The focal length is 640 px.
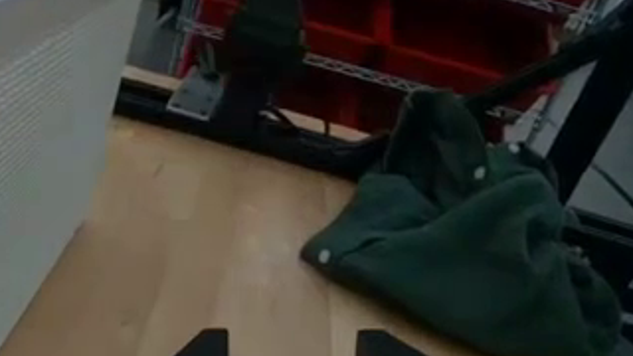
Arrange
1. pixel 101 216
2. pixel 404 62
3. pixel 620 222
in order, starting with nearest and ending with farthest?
pixel 101 216 < pixel 620 222 < pixel 404 62

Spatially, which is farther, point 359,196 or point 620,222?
point 620,222

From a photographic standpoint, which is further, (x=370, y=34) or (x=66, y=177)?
(x=370, y=34)

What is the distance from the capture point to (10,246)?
11.85 inches

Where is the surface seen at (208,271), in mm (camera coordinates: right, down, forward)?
(-84, 73, 485)

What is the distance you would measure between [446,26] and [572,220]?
160.3 centimetres

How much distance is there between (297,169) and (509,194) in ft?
0.79

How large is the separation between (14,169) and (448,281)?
0.35m

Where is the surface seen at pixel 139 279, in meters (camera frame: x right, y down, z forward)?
(-0.127, 0.073, 0.445)

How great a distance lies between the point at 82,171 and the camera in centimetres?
41.0

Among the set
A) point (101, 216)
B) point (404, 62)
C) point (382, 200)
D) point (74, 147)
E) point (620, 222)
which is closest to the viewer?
point (74, 147)

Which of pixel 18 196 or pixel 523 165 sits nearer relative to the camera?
pixel 18 196

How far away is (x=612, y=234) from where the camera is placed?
79.3 centimetres

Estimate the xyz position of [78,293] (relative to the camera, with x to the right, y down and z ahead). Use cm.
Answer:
(-16.0, 7.7, 40.9)

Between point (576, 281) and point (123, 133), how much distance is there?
45.3 cm

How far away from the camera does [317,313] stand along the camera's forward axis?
0.48 m

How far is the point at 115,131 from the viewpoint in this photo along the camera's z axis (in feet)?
2.19

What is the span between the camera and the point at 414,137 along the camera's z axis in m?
0.66

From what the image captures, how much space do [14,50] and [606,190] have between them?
12.772 feet

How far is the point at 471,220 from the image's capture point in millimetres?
547

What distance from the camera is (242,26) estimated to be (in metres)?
0.67

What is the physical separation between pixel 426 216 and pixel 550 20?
1878 mm

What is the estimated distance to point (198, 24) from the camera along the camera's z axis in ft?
6.68
